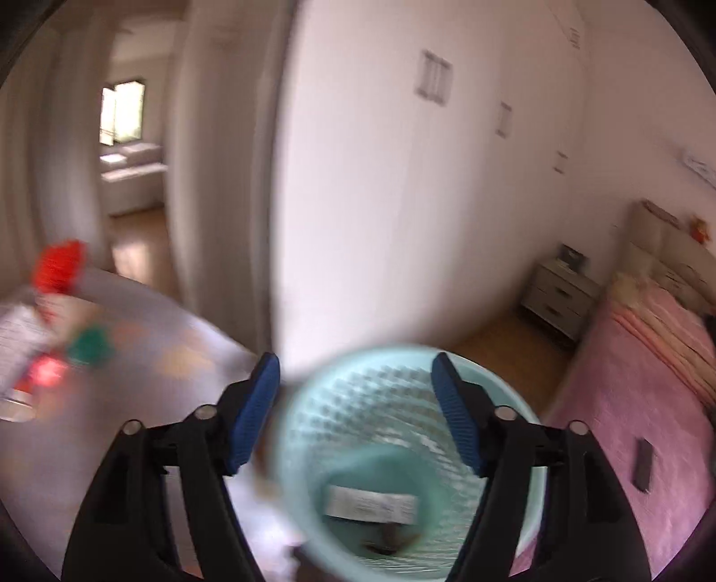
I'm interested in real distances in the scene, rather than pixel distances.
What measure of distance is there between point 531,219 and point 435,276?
80.2 cm

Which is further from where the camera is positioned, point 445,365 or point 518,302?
point 518,302

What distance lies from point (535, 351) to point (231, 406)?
1759 mm

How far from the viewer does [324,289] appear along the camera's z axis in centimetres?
63.0

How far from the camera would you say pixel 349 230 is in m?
0.58

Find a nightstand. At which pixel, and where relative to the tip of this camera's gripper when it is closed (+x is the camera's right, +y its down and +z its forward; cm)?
(560,300), offset (131.0, 2.3, 129.9)

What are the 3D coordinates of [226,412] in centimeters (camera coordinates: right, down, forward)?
(-4.1, 3.8, 7.3)

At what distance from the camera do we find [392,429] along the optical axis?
0.36 metres

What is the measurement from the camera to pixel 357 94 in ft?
1.34

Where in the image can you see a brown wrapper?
(389,537)

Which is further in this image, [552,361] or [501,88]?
[552,361]

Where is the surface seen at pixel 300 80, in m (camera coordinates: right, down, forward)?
(-0.089, -0.331, 0.333)

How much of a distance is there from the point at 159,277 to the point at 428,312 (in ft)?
5.94

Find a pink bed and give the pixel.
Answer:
(649, 403)

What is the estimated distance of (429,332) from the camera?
1126 millimetres

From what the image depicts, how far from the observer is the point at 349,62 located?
360 millimetres

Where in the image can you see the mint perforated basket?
(514, 403)

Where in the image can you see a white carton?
(371,503)

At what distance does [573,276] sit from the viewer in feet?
4.70

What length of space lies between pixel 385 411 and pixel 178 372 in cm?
26.0

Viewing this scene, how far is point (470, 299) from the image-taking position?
1209 mm

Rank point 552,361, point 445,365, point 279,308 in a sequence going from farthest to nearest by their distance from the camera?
point 552,361
point 279,308
point 445,365
